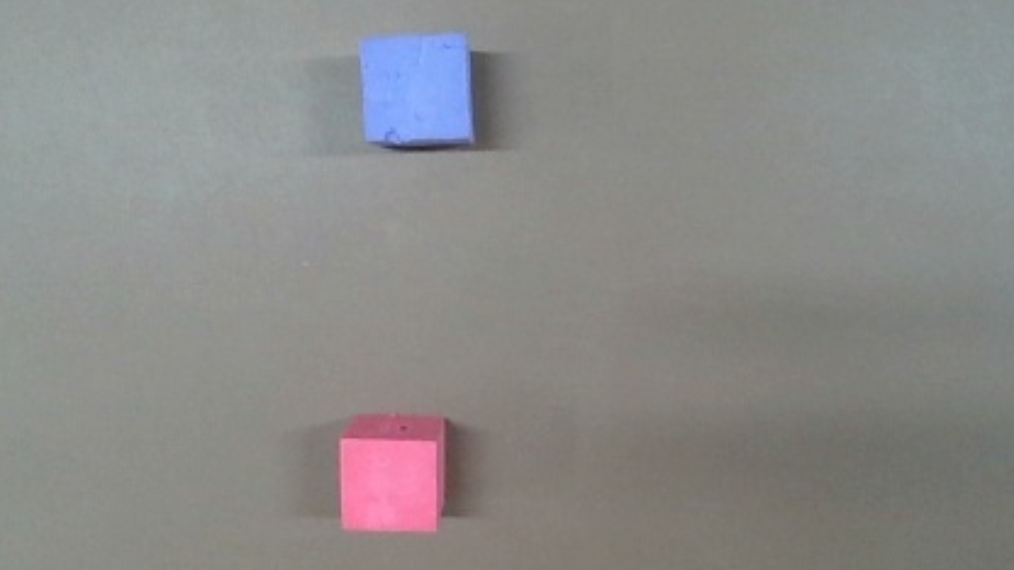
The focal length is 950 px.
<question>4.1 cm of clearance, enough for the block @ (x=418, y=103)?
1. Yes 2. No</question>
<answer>2</answer>
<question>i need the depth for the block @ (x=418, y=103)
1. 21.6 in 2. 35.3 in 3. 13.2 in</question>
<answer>1</answer>
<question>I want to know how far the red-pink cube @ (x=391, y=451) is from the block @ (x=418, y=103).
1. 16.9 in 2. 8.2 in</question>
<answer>2</answer>
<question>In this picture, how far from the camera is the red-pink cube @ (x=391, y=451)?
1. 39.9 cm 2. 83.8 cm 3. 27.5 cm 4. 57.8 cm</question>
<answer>4</answer>
